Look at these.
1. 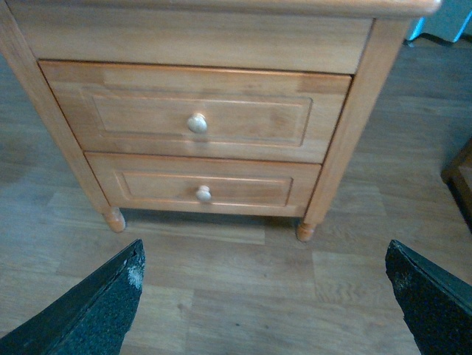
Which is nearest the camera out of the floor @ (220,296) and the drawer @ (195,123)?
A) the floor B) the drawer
B)
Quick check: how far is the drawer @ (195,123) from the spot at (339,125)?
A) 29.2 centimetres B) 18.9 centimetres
B)
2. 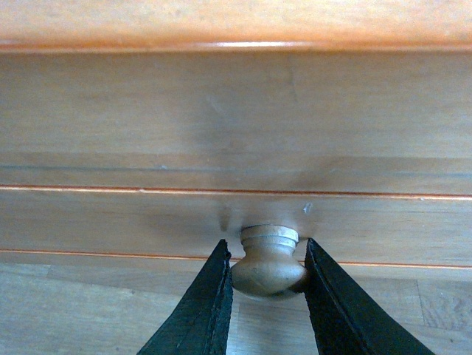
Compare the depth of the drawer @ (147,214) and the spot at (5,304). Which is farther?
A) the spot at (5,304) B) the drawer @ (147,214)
A)
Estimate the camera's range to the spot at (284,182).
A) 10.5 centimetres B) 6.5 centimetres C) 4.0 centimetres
B)
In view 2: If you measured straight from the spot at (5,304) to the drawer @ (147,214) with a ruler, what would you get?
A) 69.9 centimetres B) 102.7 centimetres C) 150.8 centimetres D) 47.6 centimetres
D)
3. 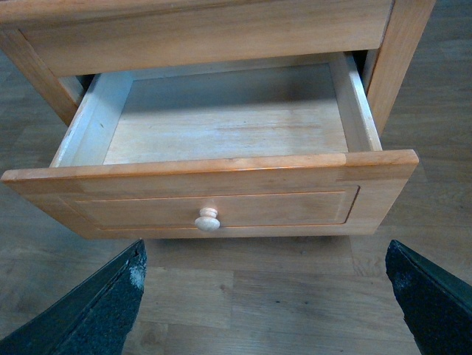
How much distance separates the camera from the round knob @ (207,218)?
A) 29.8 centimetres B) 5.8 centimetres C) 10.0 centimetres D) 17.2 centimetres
A)
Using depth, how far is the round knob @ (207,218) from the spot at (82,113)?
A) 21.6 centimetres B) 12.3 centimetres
A)
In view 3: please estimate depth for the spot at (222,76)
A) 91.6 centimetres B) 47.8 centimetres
B)
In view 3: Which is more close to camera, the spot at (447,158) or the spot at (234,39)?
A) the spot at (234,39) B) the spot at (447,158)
A)
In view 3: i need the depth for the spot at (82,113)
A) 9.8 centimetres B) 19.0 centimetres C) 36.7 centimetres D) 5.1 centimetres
C)
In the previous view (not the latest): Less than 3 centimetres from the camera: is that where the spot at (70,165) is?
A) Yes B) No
B)
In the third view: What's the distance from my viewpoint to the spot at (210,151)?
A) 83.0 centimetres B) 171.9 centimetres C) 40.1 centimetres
C)
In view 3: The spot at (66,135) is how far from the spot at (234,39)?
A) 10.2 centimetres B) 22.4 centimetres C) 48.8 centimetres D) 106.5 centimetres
B)
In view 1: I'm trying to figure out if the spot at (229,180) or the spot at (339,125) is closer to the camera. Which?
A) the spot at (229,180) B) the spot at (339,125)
B)
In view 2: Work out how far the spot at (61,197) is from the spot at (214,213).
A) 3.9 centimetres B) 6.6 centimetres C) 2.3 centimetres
A)
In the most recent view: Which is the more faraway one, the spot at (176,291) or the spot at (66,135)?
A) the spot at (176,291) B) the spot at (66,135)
A)
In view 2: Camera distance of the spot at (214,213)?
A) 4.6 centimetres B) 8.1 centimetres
B)
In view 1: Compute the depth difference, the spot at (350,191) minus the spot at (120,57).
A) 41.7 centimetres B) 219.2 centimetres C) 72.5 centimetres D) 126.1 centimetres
A)
